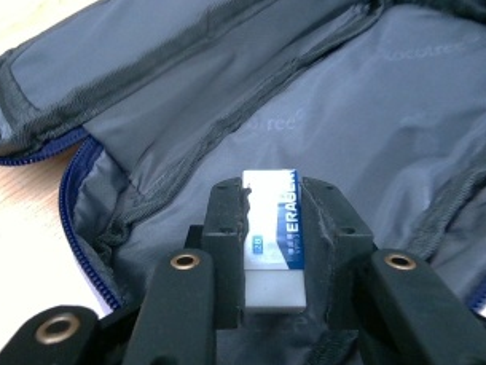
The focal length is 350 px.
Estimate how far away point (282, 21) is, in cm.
15.5
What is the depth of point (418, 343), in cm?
5.1
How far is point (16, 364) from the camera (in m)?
0.051
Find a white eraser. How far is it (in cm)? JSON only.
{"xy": [273, 239], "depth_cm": 9.5}
